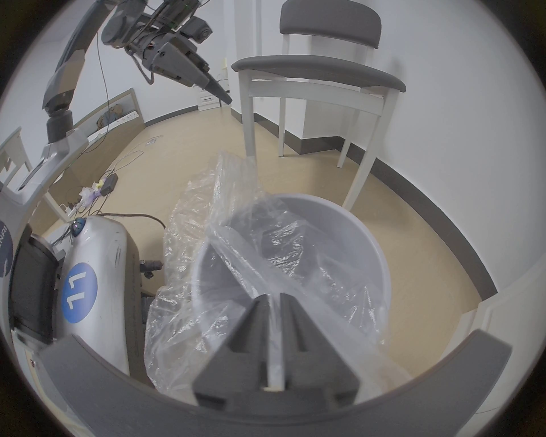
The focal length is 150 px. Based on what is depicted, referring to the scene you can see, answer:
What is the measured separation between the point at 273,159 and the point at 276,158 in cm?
2.6

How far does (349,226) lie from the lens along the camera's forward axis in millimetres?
199

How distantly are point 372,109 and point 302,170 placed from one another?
46.9 centimetres

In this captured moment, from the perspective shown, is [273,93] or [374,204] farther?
[374,204]

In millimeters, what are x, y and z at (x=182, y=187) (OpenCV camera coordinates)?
(-436, -155, 633)

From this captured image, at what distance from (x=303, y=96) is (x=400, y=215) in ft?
1.952

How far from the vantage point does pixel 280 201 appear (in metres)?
0.217

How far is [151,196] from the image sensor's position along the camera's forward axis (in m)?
0.602

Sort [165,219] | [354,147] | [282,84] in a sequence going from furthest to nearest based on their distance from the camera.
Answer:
1. [354,147]
2. [165,219]
3. [282,84]

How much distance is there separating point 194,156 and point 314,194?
30.99 inches

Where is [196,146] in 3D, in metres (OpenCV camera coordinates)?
(-0.558, -0.536, 0.942)

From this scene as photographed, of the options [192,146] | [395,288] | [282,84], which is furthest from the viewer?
[192,146]

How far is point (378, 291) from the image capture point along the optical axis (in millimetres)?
129

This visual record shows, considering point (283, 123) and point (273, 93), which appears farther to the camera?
point (283, 123)

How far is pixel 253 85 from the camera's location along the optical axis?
0.881ft

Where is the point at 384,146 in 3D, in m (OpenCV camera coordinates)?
(0.553, -0.357, 0.572)

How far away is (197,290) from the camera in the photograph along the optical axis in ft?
0.390

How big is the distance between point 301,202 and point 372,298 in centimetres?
15.9

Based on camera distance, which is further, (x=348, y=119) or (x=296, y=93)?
(x=348, y=119)

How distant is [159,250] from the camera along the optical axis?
42.1 centimetres

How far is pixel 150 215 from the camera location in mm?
520

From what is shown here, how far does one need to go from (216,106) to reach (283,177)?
2488 mm

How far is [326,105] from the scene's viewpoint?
0.634 meters
